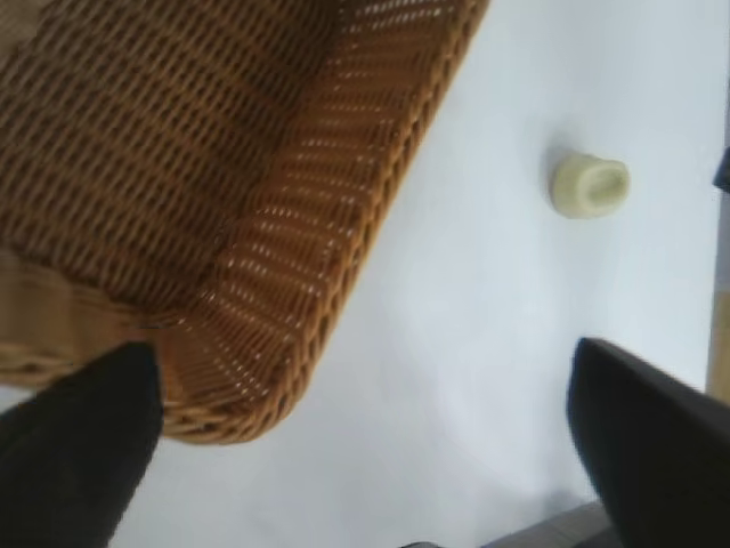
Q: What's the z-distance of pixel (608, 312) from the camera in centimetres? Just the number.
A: 56.6
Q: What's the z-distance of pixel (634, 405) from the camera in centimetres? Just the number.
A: 9.9
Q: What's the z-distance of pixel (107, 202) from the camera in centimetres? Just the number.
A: 28.6
